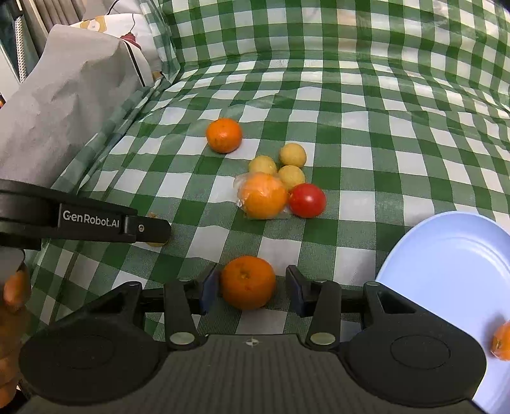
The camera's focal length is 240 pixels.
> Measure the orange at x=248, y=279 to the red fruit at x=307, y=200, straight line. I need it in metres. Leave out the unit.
0.089
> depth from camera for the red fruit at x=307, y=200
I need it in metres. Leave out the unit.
0.189
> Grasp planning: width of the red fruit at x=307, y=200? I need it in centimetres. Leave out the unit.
3.1
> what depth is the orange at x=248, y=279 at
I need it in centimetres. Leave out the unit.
12.9
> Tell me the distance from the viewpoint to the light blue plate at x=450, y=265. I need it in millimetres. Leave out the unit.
142
